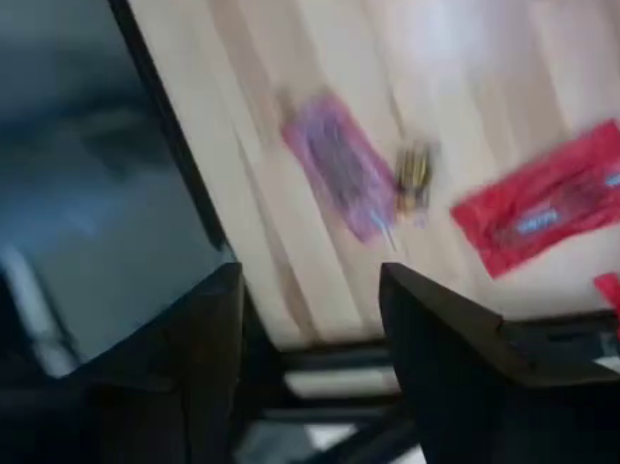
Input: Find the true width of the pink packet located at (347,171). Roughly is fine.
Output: around 6 centimeters
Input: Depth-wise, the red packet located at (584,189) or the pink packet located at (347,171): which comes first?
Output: the red packet
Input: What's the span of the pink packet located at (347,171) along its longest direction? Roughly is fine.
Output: around 11 centimeters
